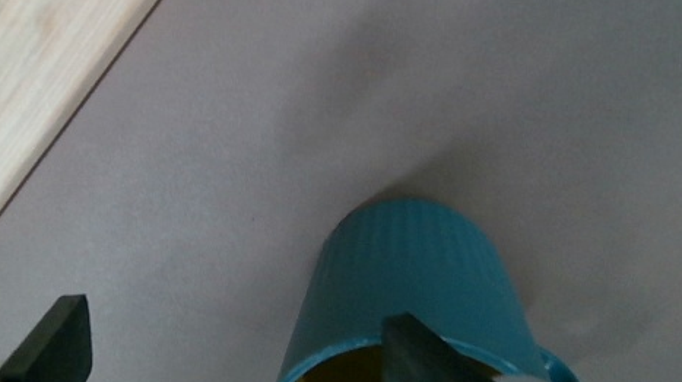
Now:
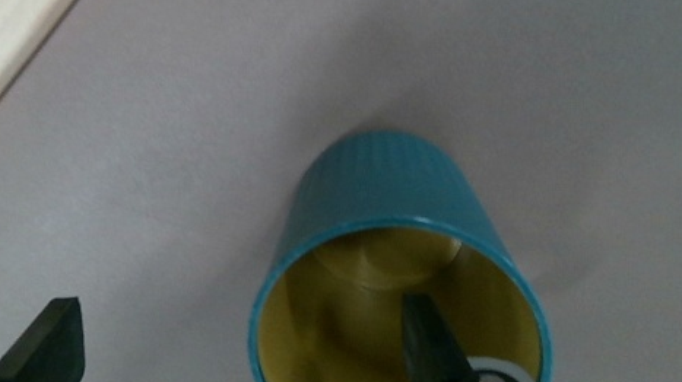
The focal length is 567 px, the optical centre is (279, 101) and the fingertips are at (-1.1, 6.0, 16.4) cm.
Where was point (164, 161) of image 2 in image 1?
[185, 246]
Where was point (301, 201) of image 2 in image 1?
[316, 288]
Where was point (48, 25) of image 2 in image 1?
[66, 117]
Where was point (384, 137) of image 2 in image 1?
[403, 208]
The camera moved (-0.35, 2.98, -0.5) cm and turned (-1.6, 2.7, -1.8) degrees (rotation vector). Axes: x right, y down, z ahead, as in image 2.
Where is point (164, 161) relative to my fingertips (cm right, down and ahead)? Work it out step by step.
Same point in image 1: (185, 246)
Lens distortion: small
With the camera's turn undone = (185, 246) rotated by (1.6, -2.7, 1.8) degrees = (154, 227)
Shift in y = 227 - 161 = 66 px
Pixels from centre = 227 - 101 = 126 px
Depth = (focal length * move down - pixels from centre * move ahead) / shift = (567 * 2.98 - 126 * (-0.5)) / 66 = (1689.66 - (-63)) / 66 = 1752.66 / 66 = 26.6 cm
Right of the camera = (x - centre x) * depth / focal length = (164 - 279) * 26.6 / 567 = -5.4 cm
Down from the camera = (y - centre y) * depth / focal length = (161 - 101) * 26.6 / 567 = 2.8 cm
From the fingertips = (right, down, depth) - fingertips = (-5.4, 2.8, 26.6) - (-1.1, 6.0, 16.4) = (-4.3, -3.2, 10.2) cm
Between the fingers? no
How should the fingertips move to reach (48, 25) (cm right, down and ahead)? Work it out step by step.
Same point in image 1: (66, 117)
Lens distortion: small
With the camera's turn undone = (66, 117) rotated by (1.6, -2.7, 1.8) degrees = (35, 94)
Shift in y = 94 - 25 = 69 px
Pixels from centre = 94 - 101 = -7 px
Depth = (focal length * move down - pixels from centre * move ahead) / shift = (567 * 2.98 - (-7) * (-0.5)) / 69 = (1689.66 - 3.5) / 69 = 1686.16 / 69 = 24.4 cm
Right of the camera = (x - centre x) * depth / focal length = (48 - 279) * 24.4 / 567 = -9.9 cm
Down from the camera = (y - centre y) * depth / focal length = (25 - 101) * 24.4 / 567 = -3.3 cm
From the fingertips = (right, down, depth) - fingertips = (-9.9, -3.3, 24.4) - (-1.1, 6.0, 16.4) = (-8.8, -9.3, 8.0) cm
Between the fingers? no
